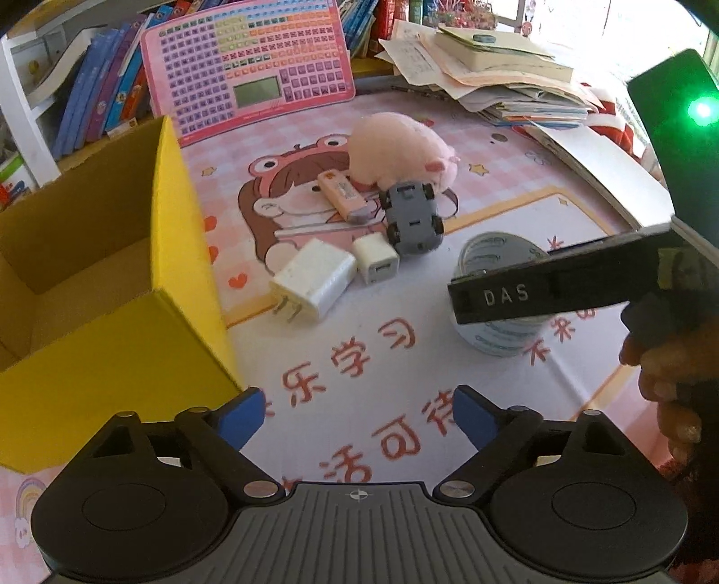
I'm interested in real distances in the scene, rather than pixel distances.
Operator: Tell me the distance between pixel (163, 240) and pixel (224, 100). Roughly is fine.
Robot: 16 in
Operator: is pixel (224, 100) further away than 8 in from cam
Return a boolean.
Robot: True
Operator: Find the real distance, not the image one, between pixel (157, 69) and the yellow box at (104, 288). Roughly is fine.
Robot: 13 in
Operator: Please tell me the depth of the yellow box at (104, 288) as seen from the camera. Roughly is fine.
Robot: 10 in
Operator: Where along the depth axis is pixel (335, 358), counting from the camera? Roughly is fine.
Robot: 9 in
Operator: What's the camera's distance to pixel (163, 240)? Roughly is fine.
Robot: 5 in
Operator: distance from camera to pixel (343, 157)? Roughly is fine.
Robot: 15 in
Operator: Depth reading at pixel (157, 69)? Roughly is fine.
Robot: 13 in
